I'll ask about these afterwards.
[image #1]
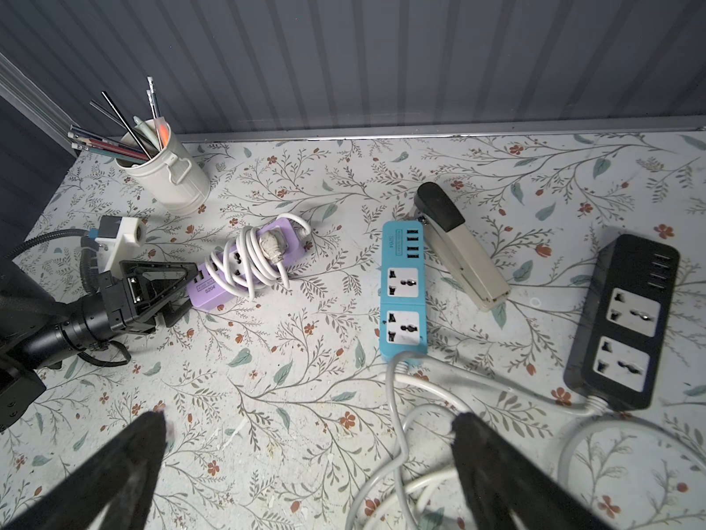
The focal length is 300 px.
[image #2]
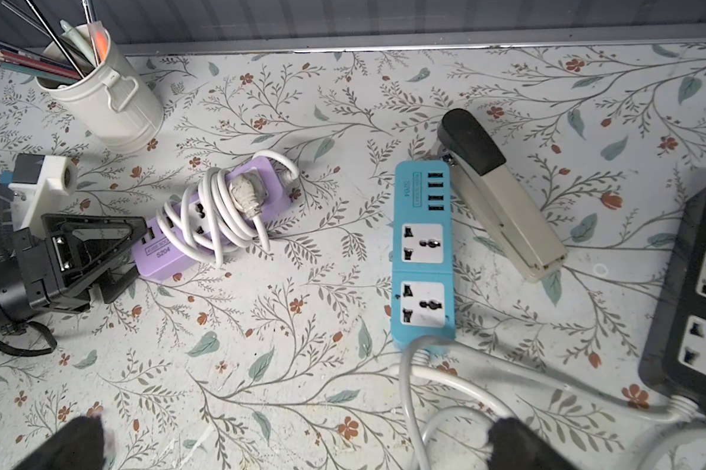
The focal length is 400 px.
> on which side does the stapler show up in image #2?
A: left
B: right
B
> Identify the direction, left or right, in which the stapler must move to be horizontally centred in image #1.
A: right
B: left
B
